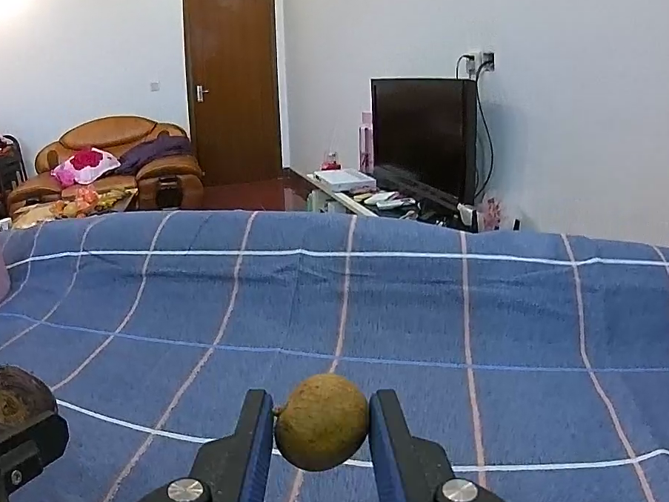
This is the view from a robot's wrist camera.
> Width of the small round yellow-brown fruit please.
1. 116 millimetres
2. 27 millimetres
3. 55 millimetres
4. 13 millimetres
2
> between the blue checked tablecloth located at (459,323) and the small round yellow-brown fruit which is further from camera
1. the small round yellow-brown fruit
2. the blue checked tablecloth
2
